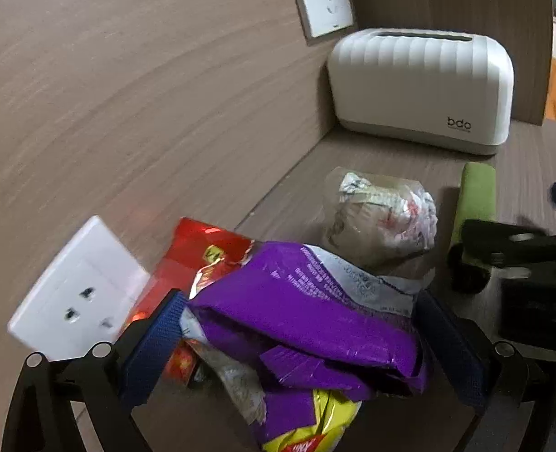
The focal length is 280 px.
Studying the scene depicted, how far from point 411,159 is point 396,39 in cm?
10.7

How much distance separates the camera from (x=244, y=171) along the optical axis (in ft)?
0.675

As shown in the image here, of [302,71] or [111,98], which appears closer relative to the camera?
[111,98]

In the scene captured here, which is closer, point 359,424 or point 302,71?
point 359,424

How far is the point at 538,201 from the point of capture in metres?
0.142

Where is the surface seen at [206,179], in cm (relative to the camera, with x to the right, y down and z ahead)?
(-4.8, -3.1, 18.1)

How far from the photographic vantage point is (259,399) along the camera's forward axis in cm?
9.5

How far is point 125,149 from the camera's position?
131 mm

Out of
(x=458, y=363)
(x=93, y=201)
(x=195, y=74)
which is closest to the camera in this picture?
(x=458, y=363)

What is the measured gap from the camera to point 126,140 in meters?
0.129

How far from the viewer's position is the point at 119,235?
0.142 metres

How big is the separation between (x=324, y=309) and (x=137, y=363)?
2.59 inches

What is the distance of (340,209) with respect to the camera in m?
0.138

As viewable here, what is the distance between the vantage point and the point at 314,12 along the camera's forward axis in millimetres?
194

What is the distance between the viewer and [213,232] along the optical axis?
0.520 ft

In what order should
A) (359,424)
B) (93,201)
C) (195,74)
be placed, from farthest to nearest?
(195,74) → (93,201) → (359,424)

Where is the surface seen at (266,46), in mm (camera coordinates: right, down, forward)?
(-11, -135, 178)

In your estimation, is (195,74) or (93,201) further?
(195,74)

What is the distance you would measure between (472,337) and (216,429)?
128 millimetres

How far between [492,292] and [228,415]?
0.521 ft

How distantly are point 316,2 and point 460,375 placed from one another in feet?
0.917

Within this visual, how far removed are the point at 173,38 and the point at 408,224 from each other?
0.533ft

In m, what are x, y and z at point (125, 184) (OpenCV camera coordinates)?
(-0.085, -0.022, 0.137)
